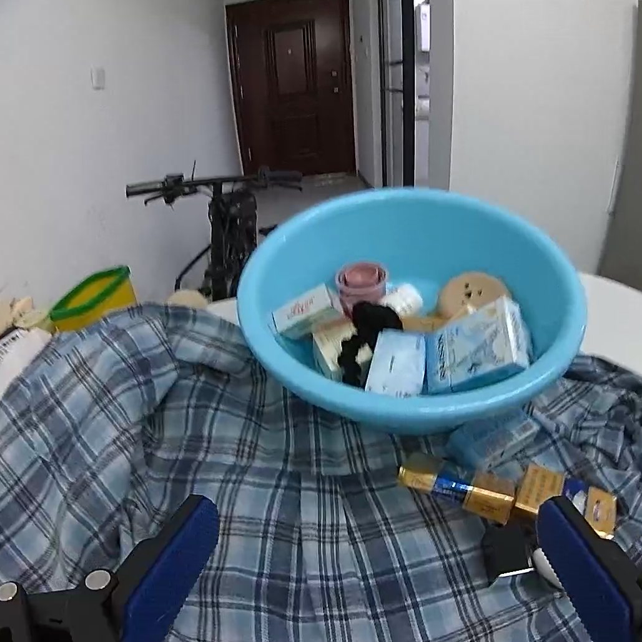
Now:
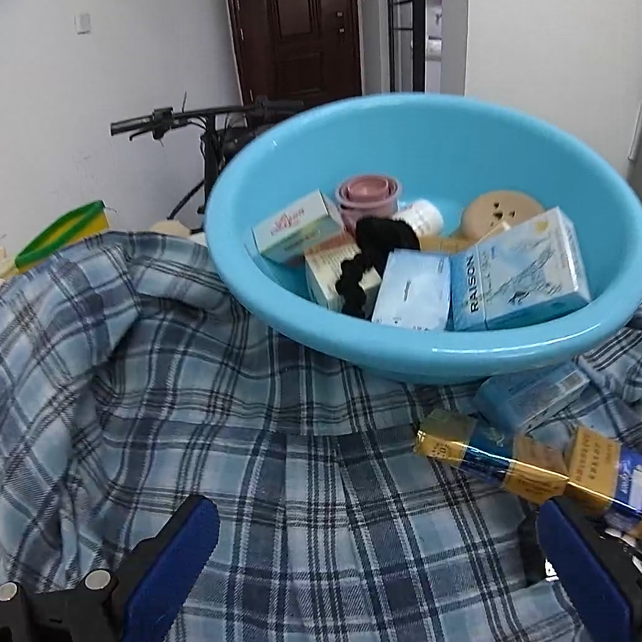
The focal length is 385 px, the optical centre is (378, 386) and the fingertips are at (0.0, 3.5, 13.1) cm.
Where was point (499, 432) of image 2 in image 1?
[463, 469]
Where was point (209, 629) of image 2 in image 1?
[241, 618]
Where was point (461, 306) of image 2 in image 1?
[433, 375]
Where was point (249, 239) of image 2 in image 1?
[270, 320]
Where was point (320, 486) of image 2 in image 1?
[327, 512]
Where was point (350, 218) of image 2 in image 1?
[347, 303]
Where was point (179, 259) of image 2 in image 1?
[208, 331]
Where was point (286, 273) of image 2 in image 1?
[298, 348]
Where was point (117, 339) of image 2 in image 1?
[161, 395]
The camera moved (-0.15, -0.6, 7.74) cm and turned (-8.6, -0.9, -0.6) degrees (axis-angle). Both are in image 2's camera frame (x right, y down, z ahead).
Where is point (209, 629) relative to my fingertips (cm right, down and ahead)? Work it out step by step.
In image 1: (241, 618)
Lens distortion: significant, but it mostly cancels in the depth
With the camera's turn undone = (241, 618) rotated by (8.6, 0.9, 0.6) degrees = (256, 543)
Parallax in y = 543 − 629 = -86 px
Pixels from centre = 543 − 386 = 157 px
Depth = (focal length × move down − pixels from centre × move ahead) ÷ parallax = (385 × (-0.6) − 157 × 7.74) ÷ (-86) = (-231 − 1215.18) ÷ (-86) = -1446.18 ÷ (-86) = 16.8 cm
Right of the camera ≈ -9.4 cm
Down from the camera ≈ 13.5 cm
From the fingertips = (right, down, depth) − fingertips = (-9.4, 13.5, 16.8) − (0.0, 3.5, 13.1) = (-9.4, 10.0, 3.7) cm
Between the fingers? no
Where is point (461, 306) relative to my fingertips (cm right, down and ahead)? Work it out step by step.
In image 1: (433, 375)
Lens distortion: too large to triangulate
Estimated depth ≈ 23.7 cm
Right of the camera ≈ 5.3 cm
Down from the camera ≈ -5.1 cm
From the fingertips = (right, down, depth) − fingertips = (5.3, -5.1, 23.7) − (0.0, 3.5, 13.1) = (5.3, -8.6, 10.6) cm
Between the fingers? no
